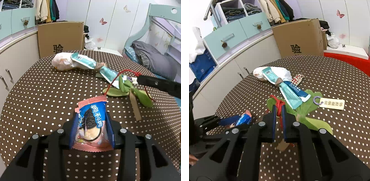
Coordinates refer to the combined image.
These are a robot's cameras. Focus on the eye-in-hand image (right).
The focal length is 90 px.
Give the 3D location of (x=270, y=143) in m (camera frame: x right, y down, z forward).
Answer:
(-0.017, 0.106, 0.147)

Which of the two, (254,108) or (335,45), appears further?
(335,45)

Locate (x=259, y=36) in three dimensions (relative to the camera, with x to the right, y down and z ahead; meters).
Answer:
(-0.221, -0.584, 0.782)

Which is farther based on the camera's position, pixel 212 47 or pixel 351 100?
pixel 212 47

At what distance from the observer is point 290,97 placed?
0.193 meters

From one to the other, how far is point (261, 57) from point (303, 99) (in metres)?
0.720

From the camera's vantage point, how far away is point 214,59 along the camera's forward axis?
20.53 inches

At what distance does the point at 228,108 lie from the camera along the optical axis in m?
0.259

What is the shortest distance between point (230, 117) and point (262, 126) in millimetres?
150

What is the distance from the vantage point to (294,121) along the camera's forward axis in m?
0.085

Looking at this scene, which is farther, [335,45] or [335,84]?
[335,45]

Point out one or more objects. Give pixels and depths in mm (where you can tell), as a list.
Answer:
- teal wrapper (289,92): 195 mm
- red cushion (351,60)
- small red-patterned wrapper (297,80): 231 mm
- white crumpled bag (280,71): 245 mm
- red string (280,103)
- wooden tag (332,104): 151 mm

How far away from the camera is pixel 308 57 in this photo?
0.315 meters

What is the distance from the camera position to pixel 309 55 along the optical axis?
75.5cm

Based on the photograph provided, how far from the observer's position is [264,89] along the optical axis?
267mm

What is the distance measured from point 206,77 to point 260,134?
76.3 centimetres

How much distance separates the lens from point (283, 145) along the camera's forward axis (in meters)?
0.138

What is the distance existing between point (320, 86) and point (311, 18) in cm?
132.9
